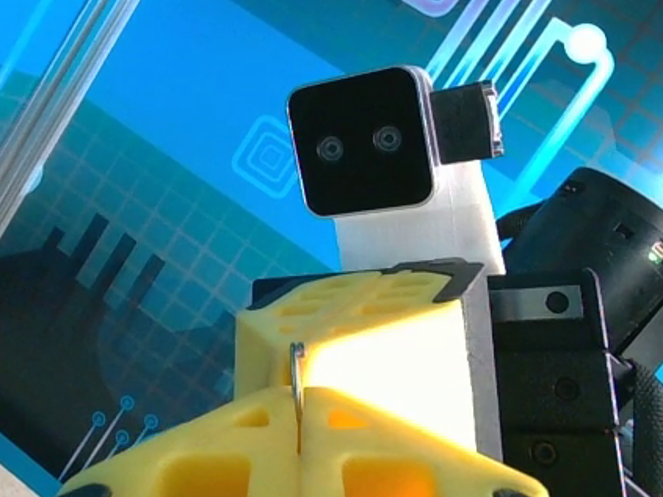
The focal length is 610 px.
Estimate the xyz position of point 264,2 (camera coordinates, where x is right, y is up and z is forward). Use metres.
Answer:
(-0.075, 0.276, 0.661)

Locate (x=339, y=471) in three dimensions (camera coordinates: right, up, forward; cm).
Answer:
(0.1, -2.4, 7.0)

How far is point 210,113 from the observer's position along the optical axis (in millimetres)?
684

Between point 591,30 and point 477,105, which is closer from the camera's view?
point 477,105

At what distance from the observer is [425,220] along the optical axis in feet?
0.633

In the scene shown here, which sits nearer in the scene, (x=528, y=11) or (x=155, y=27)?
(x=528, y=11)

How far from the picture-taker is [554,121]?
63.9cm

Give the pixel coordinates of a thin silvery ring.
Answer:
(297,370)

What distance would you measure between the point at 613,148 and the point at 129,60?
542 millimetres

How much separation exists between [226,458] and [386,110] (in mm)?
127

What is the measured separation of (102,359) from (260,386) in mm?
687

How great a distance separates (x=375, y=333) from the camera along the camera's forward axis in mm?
110

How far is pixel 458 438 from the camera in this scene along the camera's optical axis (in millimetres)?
113

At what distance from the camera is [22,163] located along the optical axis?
69.8 centimetres

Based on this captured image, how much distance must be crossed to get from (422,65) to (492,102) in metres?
0.495

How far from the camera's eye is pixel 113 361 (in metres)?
0.733

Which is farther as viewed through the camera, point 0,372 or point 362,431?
point 0,372

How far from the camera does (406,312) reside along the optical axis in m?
0.118
